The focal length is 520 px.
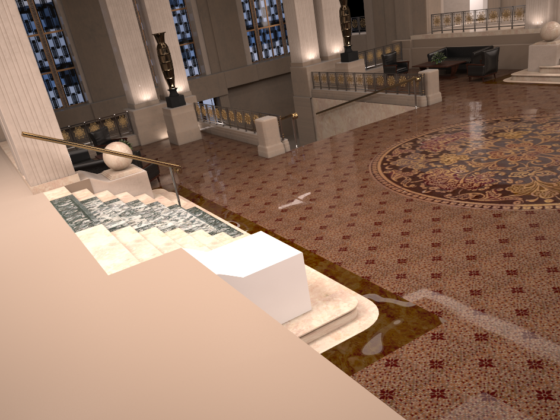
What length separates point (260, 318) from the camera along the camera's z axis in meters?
3.79

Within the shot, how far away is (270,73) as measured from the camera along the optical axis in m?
24.4

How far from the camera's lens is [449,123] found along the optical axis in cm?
1183

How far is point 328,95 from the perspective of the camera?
17008 millimetres

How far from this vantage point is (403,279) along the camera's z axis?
586 cm

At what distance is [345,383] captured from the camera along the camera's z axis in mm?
2975

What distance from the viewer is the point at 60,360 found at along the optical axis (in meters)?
3.69

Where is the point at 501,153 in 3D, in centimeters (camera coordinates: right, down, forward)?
(388, -97, 934)

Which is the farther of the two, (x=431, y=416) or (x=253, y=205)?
(x=253, y=205)

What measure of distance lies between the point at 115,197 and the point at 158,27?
27.5ft

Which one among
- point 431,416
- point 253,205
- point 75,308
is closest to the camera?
point 431,416

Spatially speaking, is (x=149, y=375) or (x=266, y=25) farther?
(x=266, y=25)

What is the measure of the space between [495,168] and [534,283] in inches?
148

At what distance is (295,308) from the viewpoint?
5.19m

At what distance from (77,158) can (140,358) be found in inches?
401

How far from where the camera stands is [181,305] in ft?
13.7

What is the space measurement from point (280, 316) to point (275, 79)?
21.4 meters

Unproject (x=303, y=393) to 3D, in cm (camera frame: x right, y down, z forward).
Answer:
(14, 107, 295)

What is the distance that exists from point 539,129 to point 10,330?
9.80m

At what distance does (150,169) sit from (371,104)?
7.22m

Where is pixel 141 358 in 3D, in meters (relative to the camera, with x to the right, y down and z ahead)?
(-0.97, 1.03, 3.56)

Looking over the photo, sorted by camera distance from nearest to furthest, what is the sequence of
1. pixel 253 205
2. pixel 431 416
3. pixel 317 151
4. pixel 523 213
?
pixel 431 416 → pixel 523 213 → pixel 253 205 → pixel 317 151
